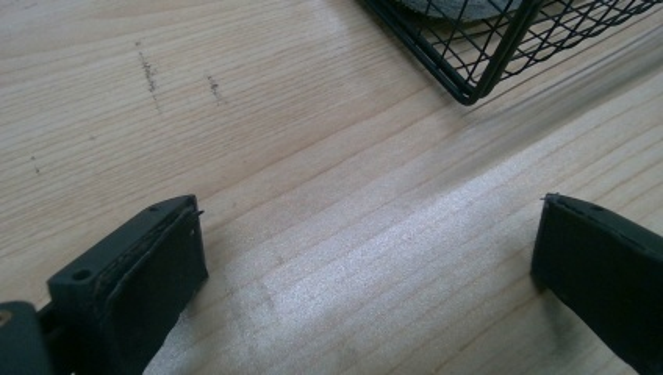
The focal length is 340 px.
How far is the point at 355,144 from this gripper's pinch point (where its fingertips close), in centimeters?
2.3

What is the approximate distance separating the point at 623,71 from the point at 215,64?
15.9cm

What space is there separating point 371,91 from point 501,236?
0.067 meters

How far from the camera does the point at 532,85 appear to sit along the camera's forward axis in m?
0.128

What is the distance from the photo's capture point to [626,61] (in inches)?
5.22

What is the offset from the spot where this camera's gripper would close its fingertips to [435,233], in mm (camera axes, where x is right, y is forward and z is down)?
(22, -11, 6)

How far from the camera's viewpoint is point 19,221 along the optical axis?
10.5 cm

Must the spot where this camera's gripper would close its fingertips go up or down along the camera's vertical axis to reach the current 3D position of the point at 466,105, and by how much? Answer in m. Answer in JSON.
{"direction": "up", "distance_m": 0.035}

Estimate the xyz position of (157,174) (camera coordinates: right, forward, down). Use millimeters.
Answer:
(-58, 112, -5)

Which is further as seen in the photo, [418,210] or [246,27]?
[246,27]

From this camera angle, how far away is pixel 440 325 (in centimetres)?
9.1

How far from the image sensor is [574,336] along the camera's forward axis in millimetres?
89

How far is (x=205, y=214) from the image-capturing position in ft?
0.347

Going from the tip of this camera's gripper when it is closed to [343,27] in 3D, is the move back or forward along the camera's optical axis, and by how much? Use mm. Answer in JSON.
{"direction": "forward", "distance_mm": 29}

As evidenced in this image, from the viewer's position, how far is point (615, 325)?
68mm

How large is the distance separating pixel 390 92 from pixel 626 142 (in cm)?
8.3

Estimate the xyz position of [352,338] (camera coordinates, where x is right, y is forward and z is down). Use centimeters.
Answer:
(0.6, 9.0, 4.0)

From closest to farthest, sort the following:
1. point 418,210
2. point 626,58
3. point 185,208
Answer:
point 185,208 → point 418,210 → point 626,58

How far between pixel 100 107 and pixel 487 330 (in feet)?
0.486

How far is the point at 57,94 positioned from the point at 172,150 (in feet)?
0.182

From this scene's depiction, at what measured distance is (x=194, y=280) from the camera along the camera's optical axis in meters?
0.085

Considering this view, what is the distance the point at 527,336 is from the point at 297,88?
10.8cm

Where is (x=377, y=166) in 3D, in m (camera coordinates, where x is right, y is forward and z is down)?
(0.015, 0.113, -0.007)

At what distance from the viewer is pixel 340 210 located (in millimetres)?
106

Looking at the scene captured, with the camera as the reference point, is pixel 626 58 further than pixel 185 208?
Yes

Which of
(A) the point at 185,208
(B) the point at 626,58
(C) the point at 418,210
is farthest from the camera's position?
(B) the point at 626,58
